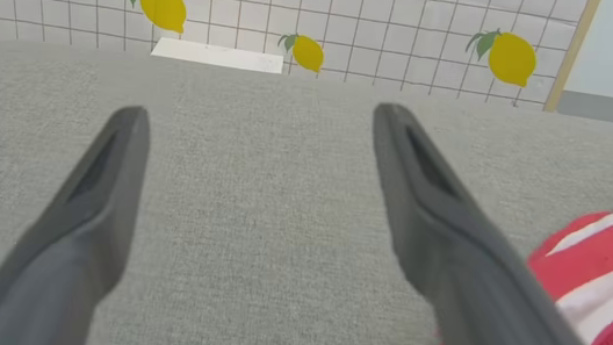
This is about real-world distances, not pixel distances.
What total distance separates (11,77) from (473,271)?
0.398m

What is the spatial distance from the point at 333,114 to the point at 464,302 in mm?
339

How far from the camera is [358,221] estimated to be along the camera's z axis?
313 mm

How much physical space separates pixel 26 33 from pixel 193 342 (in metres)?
0.880

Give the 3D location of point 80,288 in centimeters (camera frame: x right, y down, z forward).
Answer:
(-3.1, 1.6, 7.7)

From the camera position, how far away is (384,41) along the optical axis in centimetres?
95.0

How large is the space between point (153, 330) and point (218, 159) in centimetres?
12.1

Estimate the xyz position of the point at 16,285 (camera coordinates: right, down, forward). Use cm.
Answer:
(-3.7, 1.4, 7.1)

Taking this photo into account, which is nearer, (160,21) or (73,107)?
(73,107)

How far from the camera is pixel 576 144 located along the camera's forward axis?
0.432m

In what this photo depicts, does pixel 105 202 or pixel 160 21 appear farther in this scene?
pixel 160 21

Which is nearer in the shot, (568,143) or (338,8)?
(568,143)

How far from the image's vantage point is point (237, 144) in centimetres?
35.2

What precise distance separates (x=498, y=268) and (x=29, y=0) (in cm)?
102.0

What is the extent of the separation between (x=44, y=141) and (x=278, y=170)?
0.143m

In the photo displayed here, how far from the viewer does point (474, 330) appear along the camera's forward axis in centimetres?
7.3

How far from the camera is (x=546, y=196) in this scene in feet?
1.193

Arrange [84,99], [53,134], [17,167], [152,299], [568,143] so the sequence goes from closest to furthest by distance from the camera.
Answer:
[152,299]
[17,167]
[53,134]
[84,99]
[568,143]

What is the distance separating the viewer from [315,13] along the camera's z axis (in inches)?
36.20

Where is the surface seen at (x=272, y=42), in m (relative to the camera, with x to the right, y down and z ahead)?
(-0.059, -0.223, 0.952)

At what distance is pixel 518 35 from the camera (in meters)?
0.939

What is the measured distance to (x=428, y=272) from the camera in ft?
0.284

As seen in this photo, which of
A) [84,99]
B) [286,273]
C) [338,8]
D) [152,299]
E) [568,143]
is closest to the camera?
[152,299]
